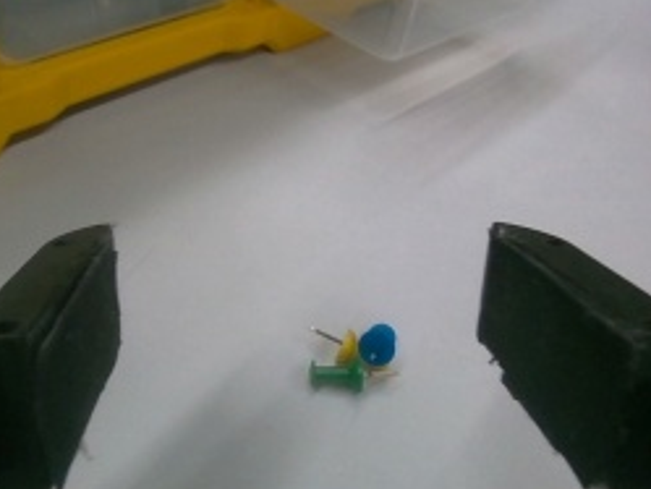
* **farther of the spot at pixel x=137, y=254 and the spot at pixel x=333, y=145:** spot at pixel x=333, y=145
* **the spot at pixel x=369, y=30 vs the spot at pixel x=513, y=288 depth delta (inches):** 5.0
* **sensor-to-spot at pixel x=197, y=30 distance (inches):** 9.0
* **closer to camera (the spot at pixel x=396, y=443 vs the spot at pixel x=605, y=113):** spot at pixel x=396, y=443
